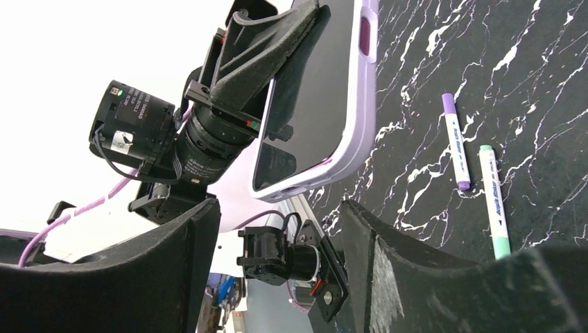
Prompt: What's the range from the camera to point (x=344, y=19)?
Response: 4.8 inches.

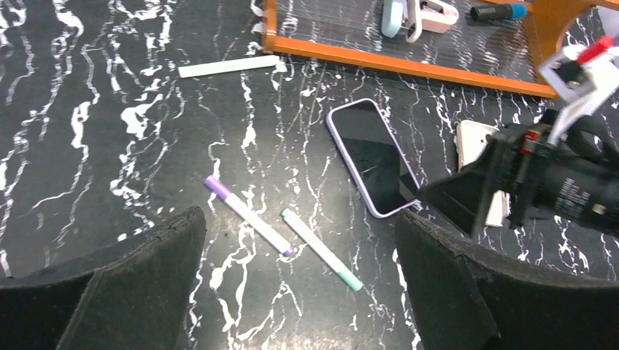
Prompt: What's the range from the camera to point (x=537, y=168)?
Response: 10.0 inches.

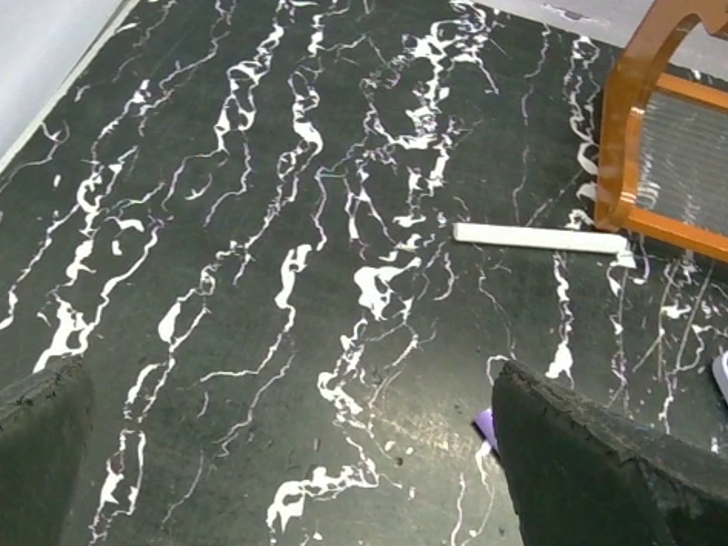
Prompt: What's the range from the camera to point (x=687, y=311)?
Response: 18.5 inches.

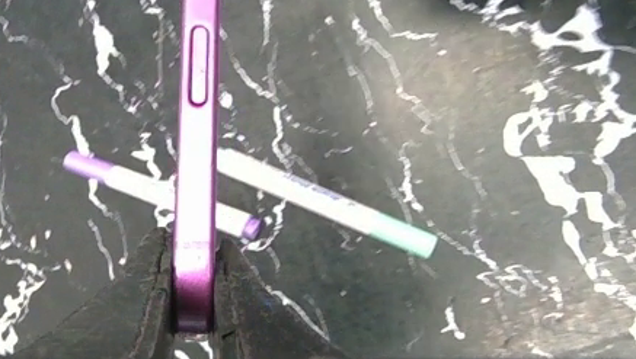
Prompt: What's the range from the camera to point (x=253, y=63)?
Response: 13.4 inches.

